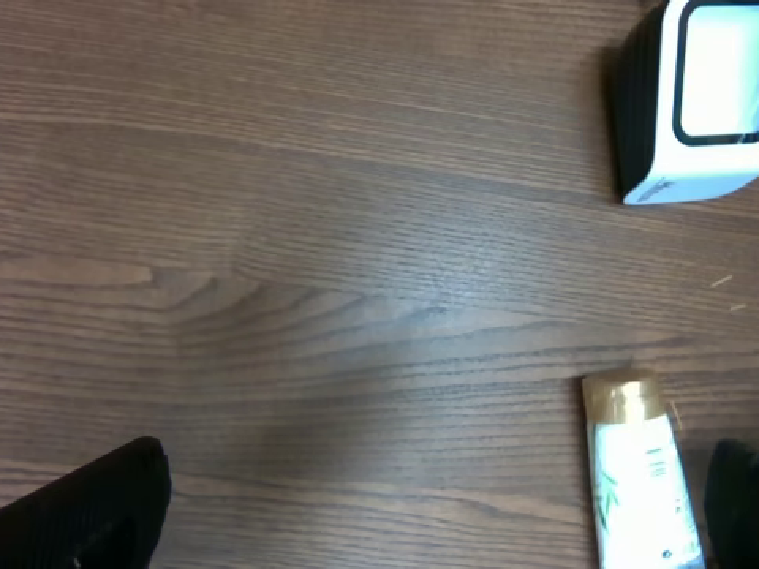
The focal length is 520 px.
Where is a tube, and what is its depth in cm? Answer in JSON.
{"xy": [642, 474], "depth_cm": 31.5}
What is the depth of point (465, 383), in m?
0.346
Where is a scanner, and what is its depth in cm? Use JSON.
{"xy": [706, 98], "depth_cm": 30.8}
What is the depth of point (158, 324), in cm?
31.9
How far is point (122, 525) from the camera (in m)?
0.081
